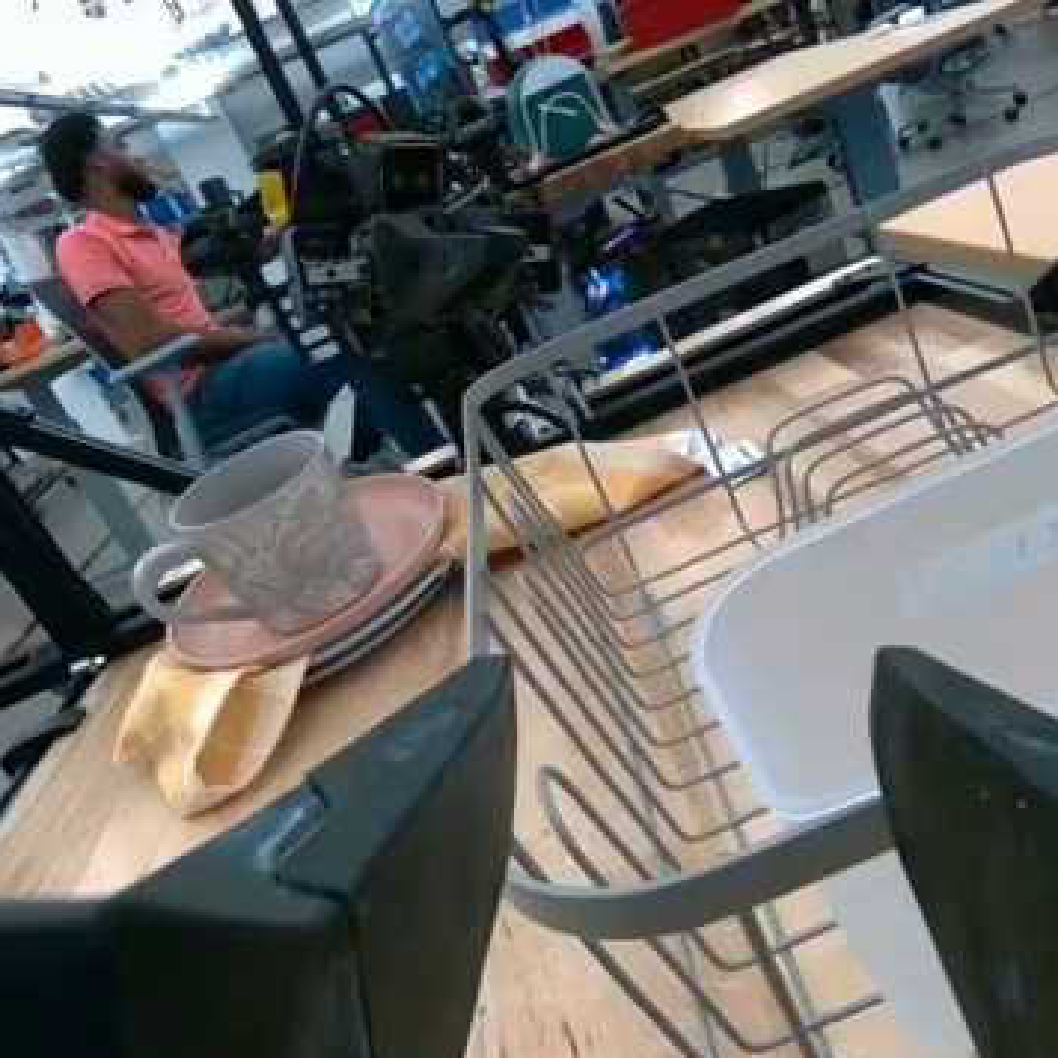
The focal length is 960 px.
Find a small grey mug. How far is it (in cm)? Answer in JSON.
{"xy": [263, 518], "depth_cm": 55.9}
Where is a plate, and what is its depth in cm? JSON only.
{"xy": [402, 503], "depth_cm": 66.1}
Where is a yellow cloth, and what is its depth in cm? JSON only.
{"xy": [203, 723], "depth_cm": 51.6}
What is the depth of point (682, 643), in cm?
44.7
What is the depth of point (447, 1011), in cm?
7.8
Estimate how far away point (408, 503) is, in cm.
65.4
